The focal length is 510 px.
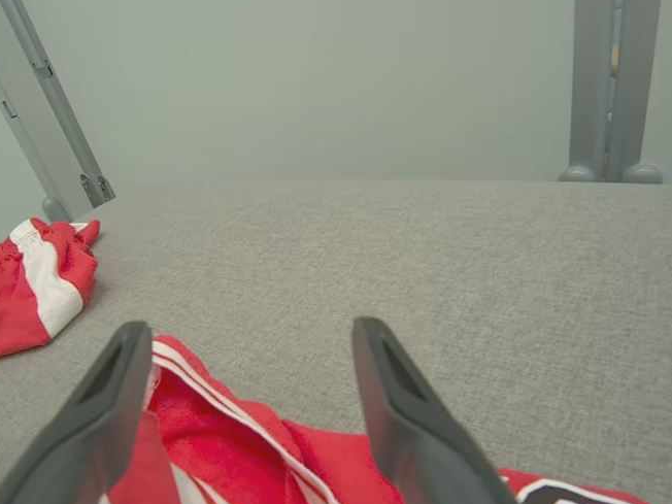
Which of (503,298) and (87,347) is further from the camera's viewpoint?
(87,347)

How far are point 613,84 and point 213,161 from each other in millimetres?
623

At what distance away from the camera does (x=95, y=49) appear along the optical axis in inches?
37.13

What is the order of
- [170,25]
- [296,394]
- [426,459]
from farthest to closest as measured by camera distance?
[170,25] > [296,394] > [426,459]

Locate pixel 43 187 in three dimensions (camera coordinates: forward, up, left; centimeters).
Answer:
(103.5, 14.8, 63.7)

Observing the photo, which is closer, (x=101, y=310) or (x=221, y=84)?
(x=101, y=310)

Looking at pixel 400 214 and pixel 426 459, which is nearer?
pixel 426 459

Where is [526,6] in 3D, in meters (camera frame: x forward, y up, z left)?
(0.619, 0.265, -0.202)

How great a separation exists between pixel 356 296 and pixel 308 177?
1.944 feet

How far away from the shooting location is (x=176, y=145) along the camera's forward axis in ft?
3.24

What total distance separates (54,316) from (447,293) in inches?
10.65

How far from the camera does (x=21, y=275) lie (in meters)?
0.37

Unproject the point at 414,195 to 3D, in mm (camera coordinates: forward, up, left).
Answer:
(436, 45, -62)

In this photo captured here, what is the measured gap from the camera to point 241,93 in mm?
851

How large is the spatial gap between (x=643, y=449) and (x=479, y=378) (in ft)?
0.21

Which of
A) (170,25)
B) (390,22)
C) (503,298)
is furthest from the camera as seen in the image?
(170,25)

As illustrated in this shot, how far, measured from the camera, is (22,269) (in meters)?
0.37

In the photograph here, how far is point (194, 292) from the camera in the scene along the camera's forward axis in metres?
0.35

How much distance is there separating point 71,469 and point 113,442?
11 millimetres

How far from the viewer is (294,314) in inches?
12.20

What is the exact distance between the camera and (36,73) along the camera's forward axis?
1.00m

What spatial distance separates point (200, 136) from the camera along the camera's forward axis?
94.6 cm

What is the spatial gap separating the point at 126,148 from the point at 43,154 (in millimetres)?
186
